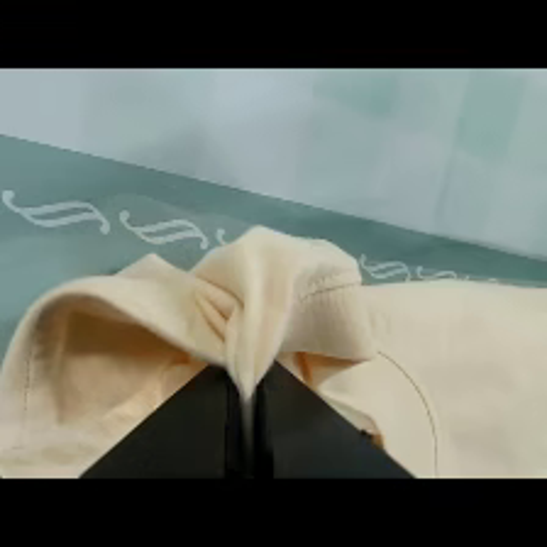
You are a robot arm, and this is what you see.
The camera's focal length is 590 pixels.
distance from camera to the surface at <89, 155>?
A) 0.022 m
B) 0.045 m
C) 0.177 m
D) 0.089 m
C
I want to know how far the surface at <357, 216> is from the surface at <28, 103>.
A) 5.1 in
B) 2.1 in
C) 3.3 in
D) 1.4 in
A
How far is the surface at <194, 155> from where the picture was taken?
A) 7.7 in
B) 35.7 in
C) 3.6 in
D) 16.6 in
A
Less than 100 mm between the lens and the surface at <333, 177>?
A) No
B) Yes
A
